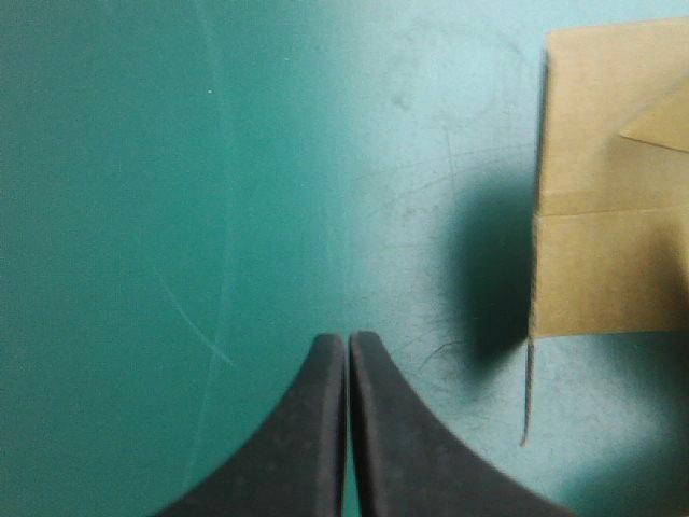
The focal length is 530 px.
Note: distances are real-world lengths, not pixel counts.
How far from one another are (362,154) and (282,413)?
0.292 m

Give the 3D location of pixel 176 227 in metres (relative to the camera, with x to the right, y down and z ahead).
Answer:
(-0.111, -0.003, 0.361)

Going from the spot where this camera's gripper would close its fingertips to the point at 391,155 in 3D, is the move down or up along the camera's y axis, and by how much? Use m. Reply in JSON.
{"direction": "up", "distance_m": 0.084}

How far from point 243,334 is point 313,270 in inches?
2.38

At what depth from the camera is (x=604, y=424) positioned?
0.317 meters

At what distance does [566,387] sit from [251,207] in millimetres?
228

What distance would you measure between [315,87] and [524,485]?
286 millimetres

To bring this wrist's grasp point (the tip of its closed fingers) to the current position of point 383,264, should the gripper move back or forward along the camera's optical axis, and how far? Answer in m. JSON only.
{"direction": "forward", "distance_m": 0.226}

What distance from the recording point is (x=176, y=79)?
0.386m

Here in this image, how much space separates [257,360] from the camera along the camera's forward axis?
33.8cm

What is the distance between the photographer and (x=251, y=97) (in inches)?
14.90

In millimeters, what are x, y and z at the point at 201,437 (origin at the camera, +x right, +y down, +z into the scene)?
(-85, 127, 330)

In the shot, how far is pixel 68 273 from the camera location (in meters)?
0.359

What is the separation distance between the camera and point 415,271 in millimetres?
343

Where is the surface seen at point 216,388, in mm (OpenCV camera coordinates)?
(-78, 98, 336)

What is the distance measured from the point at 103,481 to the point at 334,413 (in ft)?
1.005

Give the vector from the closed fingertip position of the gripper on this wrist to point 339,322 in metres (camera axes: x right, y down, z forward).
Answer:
(-0.002, 0.026, 0.220)

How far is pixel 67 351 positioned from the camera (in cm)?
34.7

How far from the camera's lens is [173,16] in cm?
39.7

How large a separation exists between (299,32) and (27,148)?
0.691 feet

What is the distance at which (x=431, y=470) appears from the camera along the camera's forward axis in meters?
0.067

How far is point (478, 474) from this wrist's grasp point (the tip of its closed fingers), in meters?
0.056
